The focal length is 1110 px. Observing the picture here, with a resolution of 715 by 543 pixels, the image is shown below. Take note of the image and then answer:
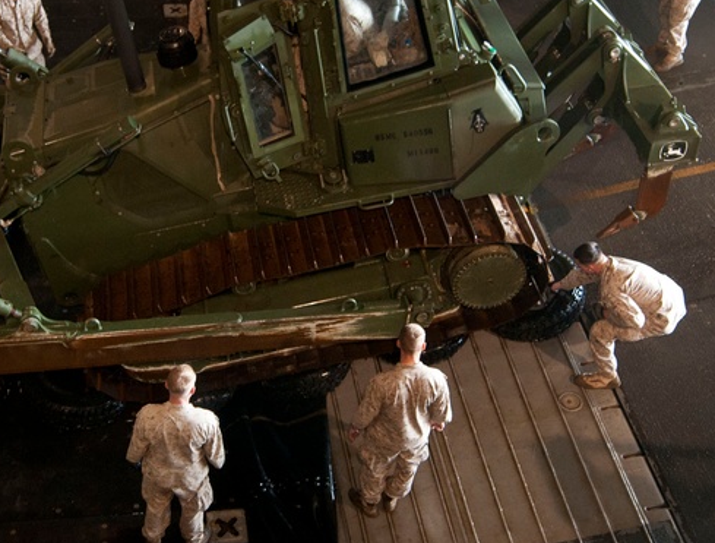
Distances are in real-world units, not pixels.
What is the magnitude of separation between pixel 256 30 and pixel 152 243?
5.78 feet

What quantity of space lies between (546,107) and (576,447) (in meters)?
2.47

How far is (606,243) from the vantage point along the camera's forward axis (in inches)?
378

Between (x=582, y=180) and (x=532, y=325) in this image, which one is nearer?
(x=532, y=325)

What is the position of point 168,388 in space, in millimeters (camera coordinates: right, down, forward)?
(-1154, 715, 6744)

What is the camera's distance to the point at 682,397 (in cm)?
837

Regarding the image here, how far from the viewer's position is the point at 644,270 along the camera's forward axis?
25.3 ft

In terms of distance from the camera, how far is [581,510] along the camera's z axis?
295 inches

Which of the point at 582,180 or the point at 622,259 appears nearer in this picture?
the point at 622,259

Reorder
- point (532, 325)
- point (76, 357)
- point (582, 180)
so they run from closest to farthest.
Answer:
point (76, 357) < point (532, 325) < point (582, 180)

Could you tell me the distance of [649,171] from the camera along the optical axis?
329 inches

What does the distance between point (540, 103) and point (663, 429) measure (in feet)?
8.11

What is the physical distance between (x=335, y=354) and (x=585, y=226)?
9.31 ft

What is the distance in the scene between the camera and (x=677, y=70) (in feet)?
36.6

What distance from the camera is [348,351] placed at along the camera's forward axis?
312 inches

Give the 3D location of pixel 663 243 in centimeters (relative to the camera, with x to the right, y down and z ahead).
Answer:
(253, -24, 951)

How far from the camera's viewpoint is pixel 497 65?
7.99 meters

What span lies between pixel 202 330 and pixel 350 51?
2071 mm

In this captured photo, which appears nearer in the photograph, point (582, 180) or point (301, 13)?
point (301, 13)

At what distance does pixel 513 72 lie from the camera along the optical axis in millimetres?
7972

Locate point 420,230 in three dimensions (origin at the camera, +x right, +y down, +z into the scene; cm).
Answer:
(42, -28, 769)

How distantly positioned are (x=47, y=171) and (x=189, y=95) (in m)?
1.10

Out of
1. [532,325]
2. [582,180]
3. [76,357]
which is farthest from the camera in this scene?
[582,180]
